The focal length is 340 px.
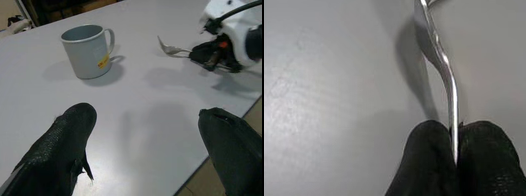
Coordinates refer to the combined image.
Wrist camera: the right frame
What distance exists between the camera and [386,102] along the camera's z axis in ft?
0.390

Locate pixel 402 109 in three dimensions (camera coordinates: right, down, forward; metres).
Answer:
(0.003, 0.004, 0.119)

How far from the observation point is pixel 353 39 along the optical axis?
12.7 centimetres

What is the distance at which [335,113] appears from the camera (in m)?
0.115

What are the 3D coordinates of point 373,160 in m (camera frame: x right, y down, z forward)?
(-0.007, 0.020, 0.110)

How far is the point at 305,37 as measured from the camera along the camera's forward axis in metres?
0.124

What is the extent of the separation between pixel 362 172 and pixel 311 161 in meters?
0.016

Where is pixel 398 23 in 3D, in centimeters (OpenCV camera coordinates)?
(0.2, -2.9, 13.3)

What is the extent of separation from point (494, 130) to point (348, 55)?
0.202ft

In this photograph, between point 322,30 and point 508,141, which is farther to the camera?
point 322,30

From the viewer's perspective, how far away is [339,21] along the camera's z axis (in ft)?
0.423

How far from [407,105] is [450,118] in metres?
0.027

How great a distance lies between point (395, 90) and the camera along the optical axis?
4.78 inches

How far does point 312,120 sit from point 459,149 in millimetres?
51

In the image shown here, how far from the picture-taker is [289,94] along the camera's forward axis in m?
0.115

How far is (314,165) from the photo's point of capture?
0.106 meters

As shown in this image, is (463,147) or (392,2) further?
(392,2)

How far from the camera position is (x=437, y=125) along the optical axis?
0.293 feet

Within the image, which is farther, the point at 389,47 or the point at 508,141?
the point at 389,47

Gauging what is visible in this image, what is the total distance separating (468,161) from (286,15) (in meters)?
0.087
